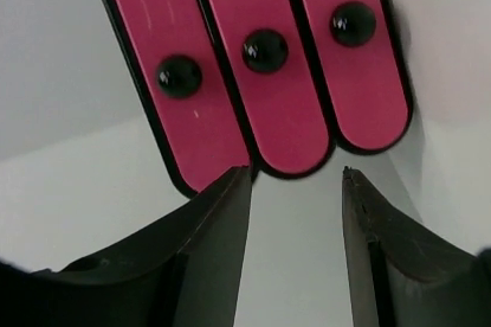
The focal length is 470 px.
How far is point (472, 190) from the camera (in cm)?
27.9
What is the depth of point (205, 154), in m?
0.328
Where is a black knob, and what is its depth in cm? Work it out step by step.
Pixel: (351, 25)
Edge pixels: (330, 24), (375, 24)
Size in pixels = 375 − 330 = 45 px
Physical size ≈ 2.9 cm
Distance = focal length × physical size ÷ size in pixels = 470 × 2.9 ÷ 45 = 30.3 cm
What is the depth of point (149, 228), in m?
0.094
